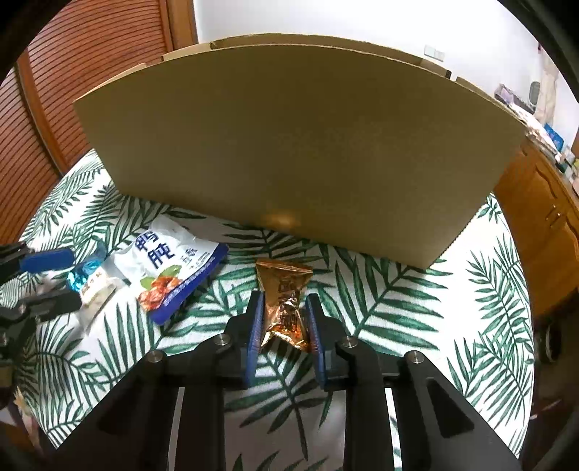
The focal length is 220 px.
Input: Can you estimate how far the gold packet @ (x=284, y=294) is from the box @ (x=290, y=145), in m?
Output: 0.078 metres
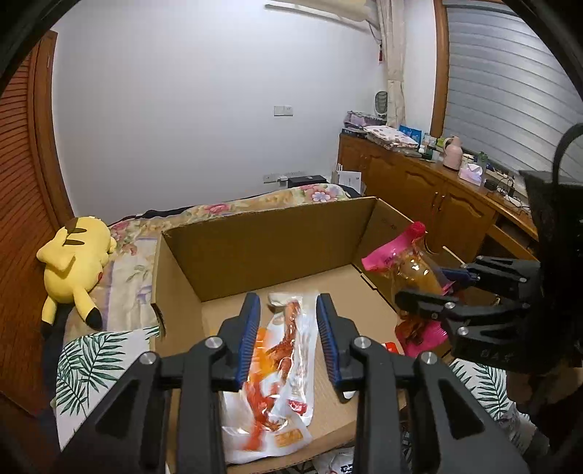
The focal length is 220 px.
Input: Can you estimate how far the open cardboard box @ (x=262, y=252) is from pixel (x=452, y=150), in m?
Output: 1.584 metres
